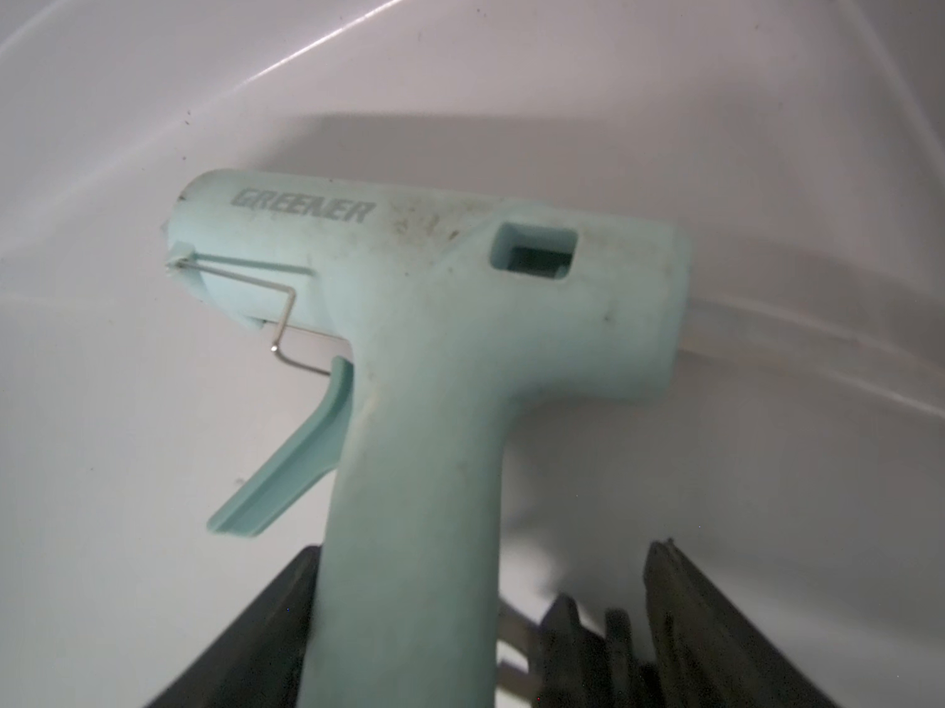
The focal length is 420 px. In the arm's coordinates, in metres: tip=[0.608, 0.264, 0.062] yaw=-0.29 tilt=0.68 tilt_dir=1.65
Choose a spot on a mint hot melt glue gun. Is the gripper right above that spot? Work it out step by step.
Mint hot melt glue gun: pixel (430, 322)
Where the gripper would land: (489, 567)
Error right in the image ≈ -0.006 m
Error up in the image ≈ 0.049 m
Image right, in the arm's axes = (cos(yaw), sin(yaw)) = (cos(-0.29), sin(-0.29)) = (0.958, -0.286)
Image up, in the arm's axes = (-sin(yaw), cos(yaw)) = (0.286, 0.958)
Move = error right * image right + error up * image up = -0.006 * (0.958, -0.286) + 0.049 * (0.286, 0.958) = (0.008, 0.049) m
Goal = tip + move = (0.608, 0.264) + (0.008, 0.049) = (0.616, 0.313) m
Length of the move = sqrt(0.008^2 + 0.049^2) = 0.050 m
Lined up (within 0.02 m)? 0.050 >= 0.02, so no
